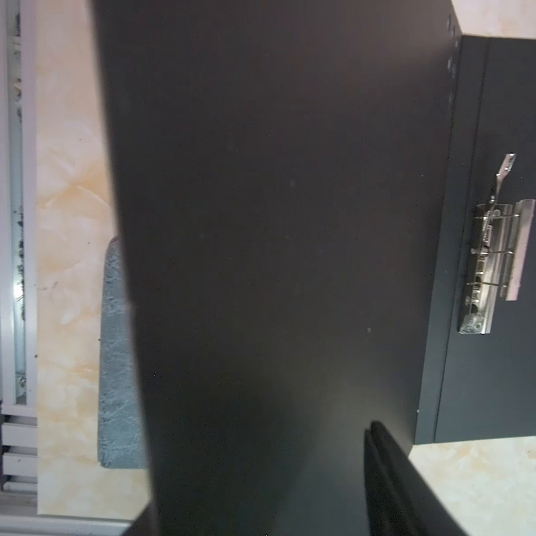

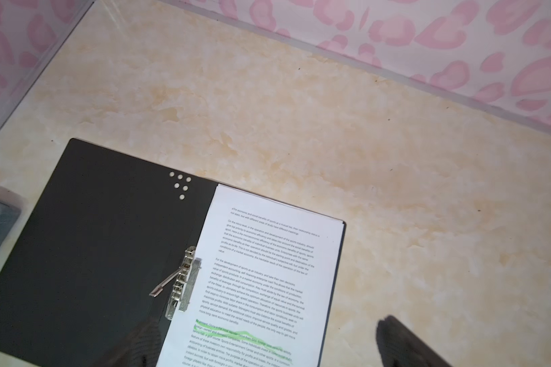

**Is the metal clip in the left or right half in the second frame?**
Left

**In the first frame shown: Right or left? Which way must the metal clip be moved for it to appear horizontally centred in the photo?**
Left

